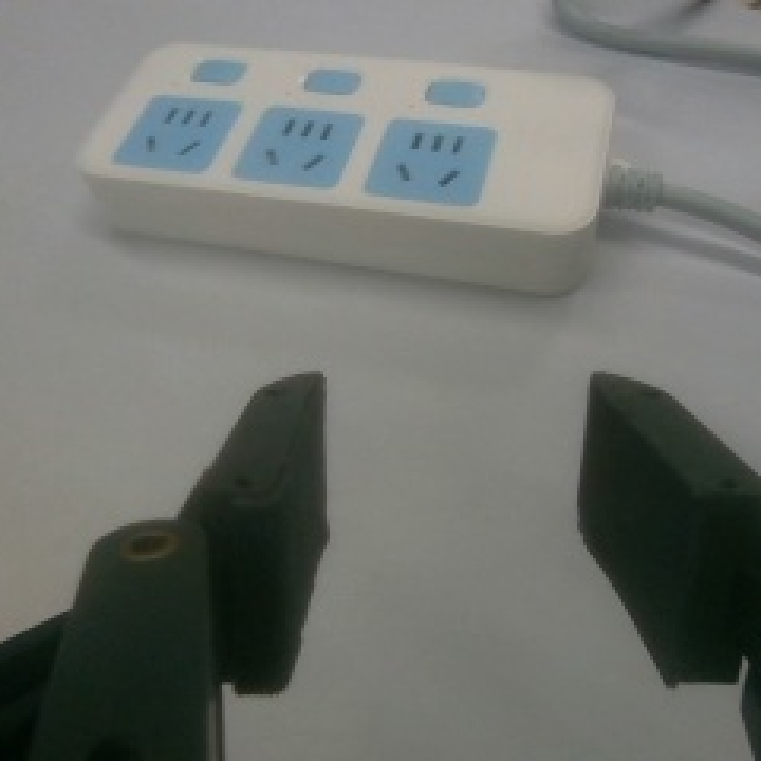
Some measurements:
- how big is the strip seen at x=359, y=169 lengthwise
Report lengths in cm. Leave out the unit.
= 16.4
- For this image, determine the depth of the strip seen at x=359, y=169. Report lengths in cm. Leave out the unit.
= 20.7
